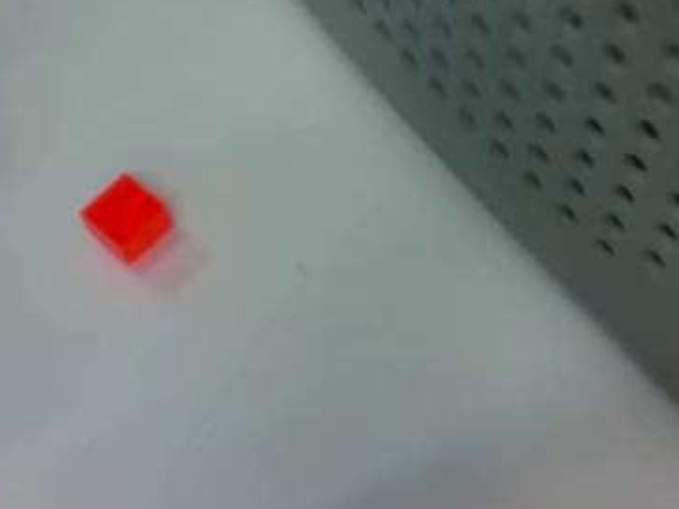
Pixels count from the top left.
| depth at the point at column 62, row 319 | 27 centimeters |
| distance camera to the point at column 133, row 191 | 27 centimeters |
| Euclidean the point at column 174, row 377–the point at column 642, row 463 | 10 centimeters |
